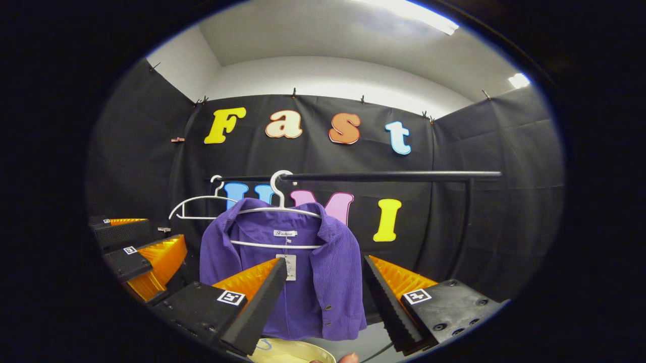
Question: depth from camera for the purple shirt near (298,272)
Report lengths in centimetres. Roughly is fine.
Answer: 35 centimetres

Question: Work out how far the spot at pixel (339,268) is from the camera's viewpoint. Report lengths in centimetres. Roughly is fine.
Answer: 35 centimetres

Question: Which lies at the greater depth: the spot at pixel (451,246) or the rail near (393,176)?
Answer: The spot at pixel (451,246)

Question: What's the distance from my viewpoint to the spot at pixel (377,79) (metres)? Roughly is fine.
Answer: 1.26 metres

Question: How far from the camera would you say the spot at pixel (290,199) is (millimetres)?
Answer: 855 millimetres

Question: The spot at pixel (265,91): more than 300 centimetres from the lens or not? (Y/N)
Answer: N

